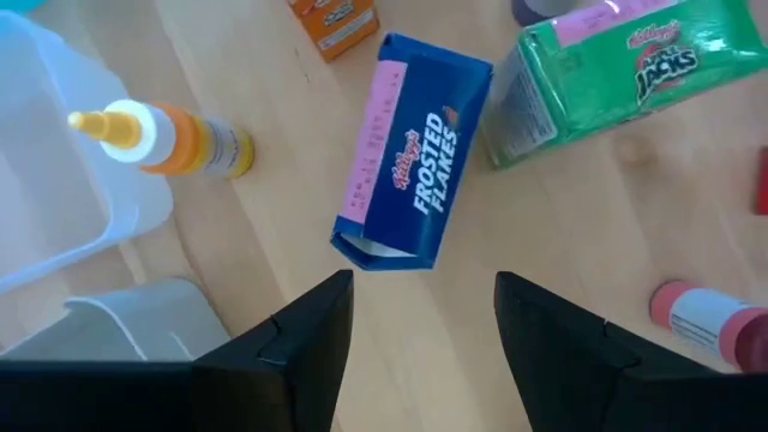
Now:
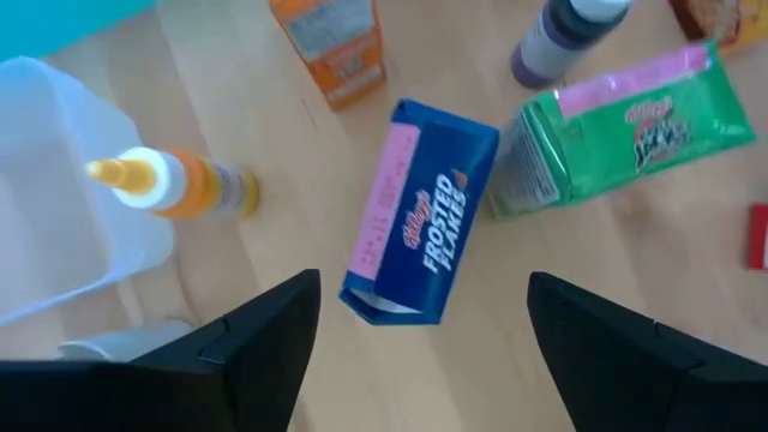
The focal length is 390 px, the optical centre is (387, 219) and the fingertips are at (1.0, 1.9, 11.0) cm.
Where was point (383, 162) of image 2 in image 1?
[371, 103]
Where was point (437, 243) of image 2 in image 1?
[427, 183]
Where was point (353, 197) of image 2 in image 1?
[347, 151]
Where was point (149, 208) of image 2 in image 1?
[138, 163]
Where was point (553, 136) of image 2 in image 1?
[550, 68]
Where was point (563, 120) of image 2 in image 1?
[560, 50]
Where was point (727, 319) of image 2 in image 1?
[733, 267]
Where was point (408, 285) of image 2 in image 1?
[399, 228]
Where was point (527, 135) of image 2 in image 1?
[522, 70]
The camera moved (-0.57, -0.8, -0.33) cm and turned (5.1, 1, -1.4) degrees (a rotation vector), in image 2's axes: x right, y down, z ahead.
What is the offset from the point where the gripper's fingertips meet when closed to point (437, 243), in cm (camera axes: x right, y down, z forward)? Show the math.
Match in image 1: (427, 183)
Lens distortion: small
Without the rotation = (427, 183) rotated by (-5.1, -1, 1.4) degrees = (420, 219)
Parallax in y = 219 − 243 = -24 px
Pixels from centre = 219 − 219 = 0 px
Depth = (focal length × move down − pixels from centre × move ahead) / parallax = (390 × (-0.8) − 0 × (-0.33)) / (-24) = (-312 − 0) / (-24) = -312 / (-24) = 13.0 cm
Right of the camera = (x − centre x) × depth / focal length = (437 − 387) × 13.0 / 390 = 1.7 cm
Down from the camera = (y − centre y) × depth / focal length = (243 − 219) × 13.0 / 390 = 0.8 cm
Offset = (right, down, depth) − fingertips = (1.7, 0.8, 13.0) − (1.0, 1.9, 11.0) = (0.7, -1.1, 2.0) cm
Would closing now pinch that exact spot? no
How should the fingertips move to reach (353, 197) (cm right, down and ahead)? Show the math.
Match in image 1: (347, 151)
Lens distortion: small
Without the rotation = (347, 151) rotated by (-5.1, -1, 1.4) degrees = (342, 185)
Parallax in y = 185 − 197 = -12 px
Pixels from centre = 185 − 219 = -34 px
Depth = (focal length × move down − pixels from centre × move ahead) / parallax = (390 × (-0.8) − (-34) × (-0.33)) / (-12) = (-312 − 11.22) / (-12) = -323.22 / (-12) = 26.9 cm
Right of the camera = (x − centre x) × depth / focal length = (353 − 387) × 26.9 / 390 = -2.3 cm
Down from the camera = (y − centre y) × depth / focal length = (197 − 219) × 26.9 / 390 = -1.5 cm
Offset = (right, down, depth) − fingertips = (-2.3, -1.5, 26.9) − (1.0, 1.9, 11.0) = (-3.3, -3.4, 15.9) cm
Would closing now pinch that exact spot? no
